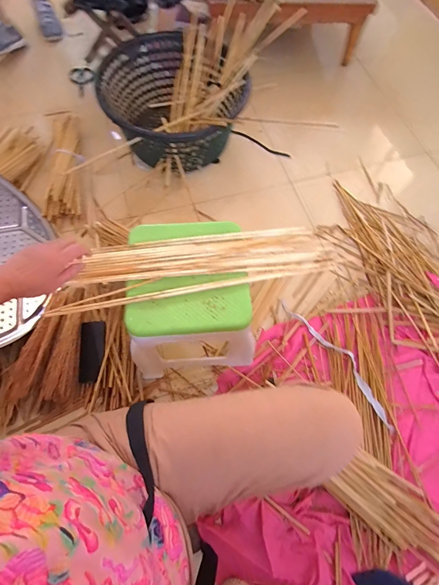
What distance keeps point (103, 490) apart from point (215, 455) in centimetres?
14.6

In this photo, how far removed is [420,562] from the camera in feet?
2.17

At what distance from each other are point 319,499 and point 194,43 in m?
1.46

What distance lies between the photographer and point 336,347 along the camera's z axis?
0.86 m

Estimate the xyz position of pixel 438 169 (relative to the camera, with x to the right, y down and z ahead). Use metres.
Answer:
(0.850, -0.479, 1.162)

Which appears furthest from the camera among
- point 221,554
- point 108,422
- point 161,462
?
point 221,554

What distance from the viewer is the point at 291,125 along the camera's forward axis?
1.25 meters

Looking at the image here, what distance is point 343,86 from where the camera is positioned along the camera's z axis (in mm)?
1469

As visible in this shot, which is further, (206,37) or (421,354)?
(206,37)

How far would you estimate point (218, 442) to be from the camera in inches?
15.93

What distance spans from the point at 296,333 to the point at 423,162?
0.91 metres

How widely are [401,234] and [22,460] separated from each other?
1.14m

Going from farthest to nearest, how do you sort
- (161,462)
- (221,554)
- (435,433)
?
1. (435,433)
2. (221,554)
3. (161,462)

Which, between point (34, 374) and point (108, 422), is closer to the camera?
point (108, 422)

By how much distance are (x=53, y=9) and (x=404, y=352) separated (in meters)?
2.10

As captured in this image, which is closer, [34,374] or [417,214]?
[34,374]

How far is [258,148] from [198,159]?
0.854 feet

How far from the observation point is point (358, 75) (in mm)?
1431

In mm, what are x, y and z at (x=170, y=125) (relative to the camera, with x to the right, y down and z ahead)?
(-165, -561, 1007)

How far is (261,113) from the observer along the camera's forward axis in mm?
1235

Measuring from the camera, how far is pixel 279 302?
0.92 meters

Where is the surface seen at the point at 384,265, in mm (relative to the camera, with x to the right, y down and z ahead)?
(526, -86, 957)

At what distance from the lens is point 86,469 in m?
0.33
